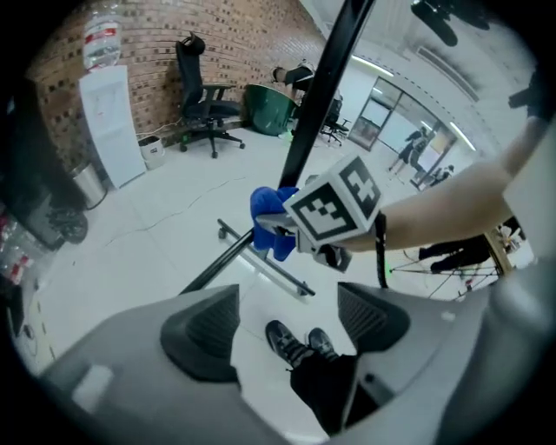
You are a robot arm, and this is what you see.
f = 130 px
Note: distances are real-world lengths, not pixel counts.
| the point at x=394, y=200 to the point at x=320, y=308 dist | 2.2m |
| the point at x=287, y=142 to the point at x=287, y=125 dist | 0.3m |
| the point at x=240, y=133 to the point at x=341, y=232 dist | 2.0m |
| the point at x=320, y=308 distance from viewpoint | 0.6m |
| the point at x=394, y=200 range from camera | 1.8m |
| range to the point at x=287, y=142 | 1.8m |
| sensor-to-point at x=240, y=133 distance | 1.6m |
